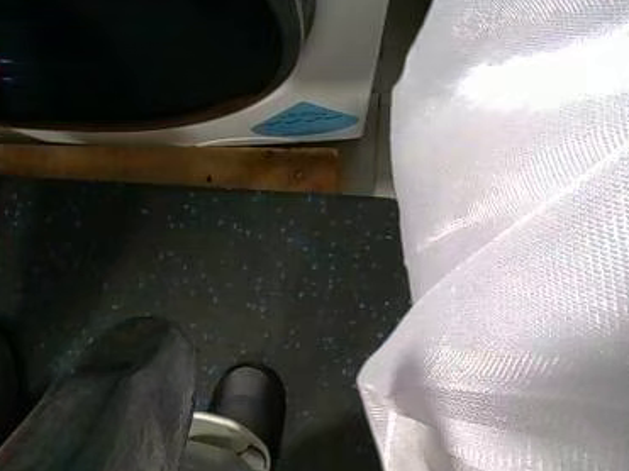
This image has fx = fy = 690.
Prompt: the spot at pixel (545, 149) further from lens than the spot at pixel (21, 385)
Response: No

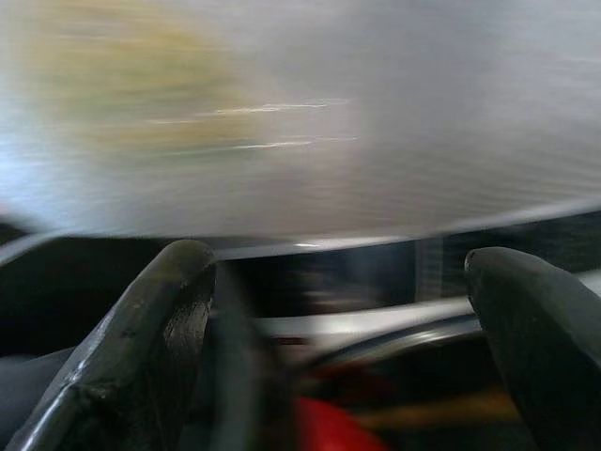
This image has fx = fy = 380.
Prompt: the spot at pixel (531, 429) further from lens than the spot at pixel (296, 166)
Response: No

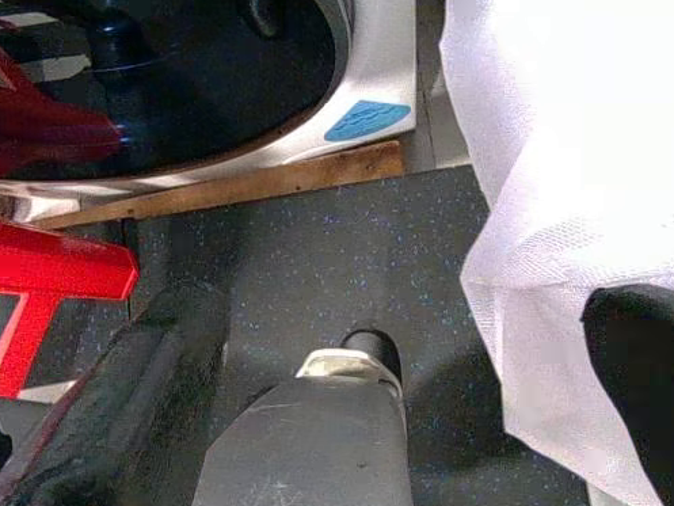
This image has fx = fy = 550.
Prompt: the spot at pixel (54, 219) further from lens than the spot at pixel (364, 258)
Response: Yes

